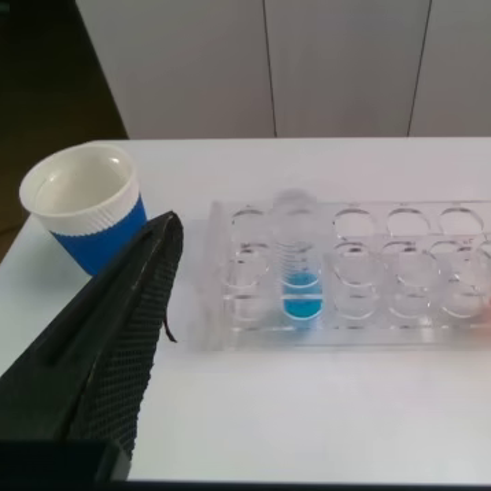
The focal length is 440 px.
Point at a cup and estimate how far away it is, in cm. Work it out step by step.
Location: (80, 185)
Opposite edges: (52, 232), (131, 157)
Span in pixels = √((131 − 52)² + (232 − 157)²) = 109 px
Real span ≈ 7.4 cm
Distance = focal length × real span / span in pixels = 440 × 7.4 / 109 = 29.9 cm
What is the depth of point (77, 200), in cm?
31.6
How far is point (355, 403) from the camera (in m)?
0.29
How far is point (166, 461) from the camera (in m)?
0.27
